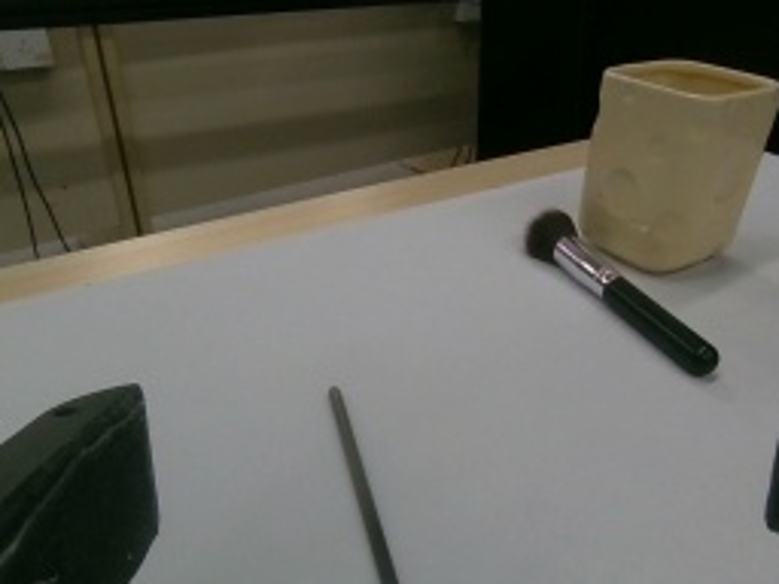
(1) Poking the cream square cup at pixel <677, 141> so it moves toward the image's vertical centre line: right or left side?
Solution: right
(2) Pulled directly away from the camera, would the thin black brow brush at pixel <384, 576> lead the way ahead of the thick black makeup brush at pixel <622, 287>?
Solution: no
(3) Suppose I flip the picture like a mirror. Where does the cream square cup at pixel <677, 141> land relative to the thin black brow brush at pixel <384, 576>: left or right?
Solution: left
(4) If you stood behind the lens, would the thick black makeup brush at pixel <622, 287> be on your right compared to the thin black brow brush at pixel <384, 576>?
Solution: yes
